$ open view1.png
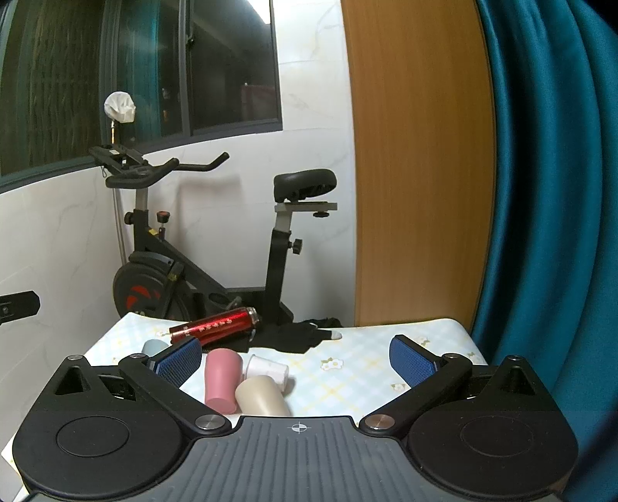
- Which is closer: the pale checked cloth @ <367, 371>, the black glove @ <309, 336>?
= pale checked cloth
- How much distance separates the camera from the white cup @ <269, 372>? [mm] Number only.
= 459
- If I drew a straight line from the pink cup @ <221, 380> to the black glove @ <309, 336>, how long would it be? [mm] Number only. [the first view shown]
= 241
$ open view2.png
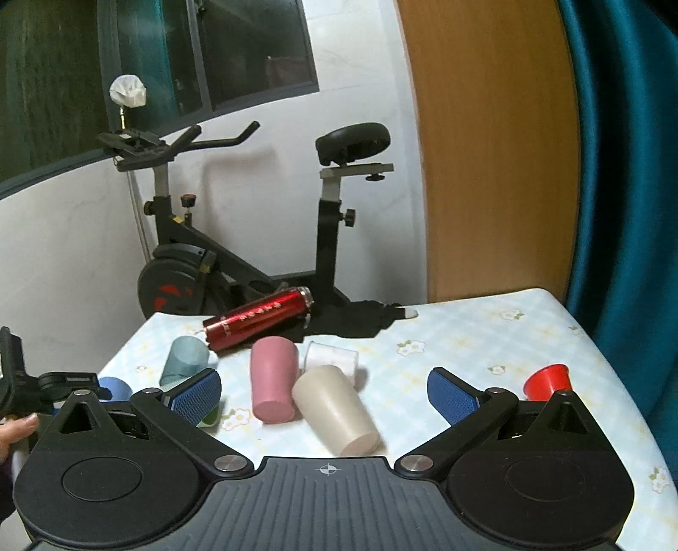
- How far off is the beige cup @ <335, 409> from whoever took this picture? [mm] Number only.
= 323
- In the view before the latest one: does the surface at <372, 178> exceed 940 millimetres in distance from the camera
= No.
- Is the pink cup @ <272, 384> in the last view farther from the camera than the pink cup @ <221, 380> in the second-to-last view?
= No.
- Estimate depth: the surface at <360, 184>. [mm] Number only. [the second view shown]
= 1098
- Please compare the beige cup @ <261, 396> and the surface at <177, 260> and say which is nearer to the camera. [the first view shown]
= beige cup @ <261, 396>
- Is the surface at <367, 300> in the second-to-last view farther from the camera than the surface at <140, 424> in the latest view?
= Yes.
